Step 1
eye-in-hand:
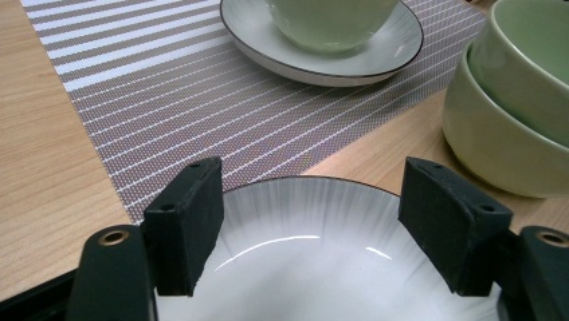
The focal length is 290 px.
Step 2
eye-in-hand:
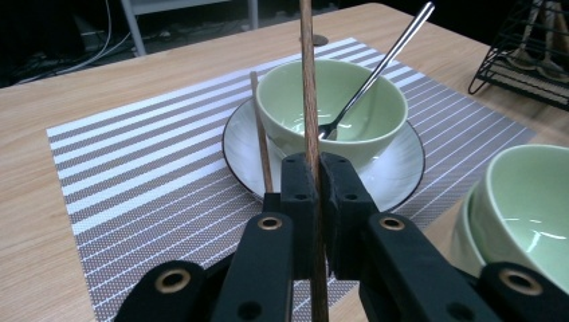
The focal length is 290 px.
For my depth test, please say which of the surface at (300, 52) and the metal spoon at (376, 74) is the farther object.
The surface at (300, 52).
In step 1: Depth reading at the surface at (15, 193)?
16.3 centimetres.
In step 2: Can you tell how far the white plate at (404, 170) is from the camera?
25.6 centimetres.
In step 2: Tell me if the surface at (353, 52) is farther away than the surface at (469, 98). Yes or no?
Yes.
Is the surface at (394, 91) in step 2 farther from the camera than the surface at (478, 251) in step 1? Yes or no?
Yes.
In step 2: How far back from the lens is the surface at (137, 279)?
20.0 centimetres.
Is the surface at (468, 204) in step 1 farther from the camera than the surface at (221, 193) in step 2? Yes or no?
No.
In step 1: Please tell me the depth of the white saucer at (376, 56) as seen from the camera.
26.5 centimetres.
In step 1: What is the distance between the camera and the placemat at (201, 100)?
22.1 centimetres.
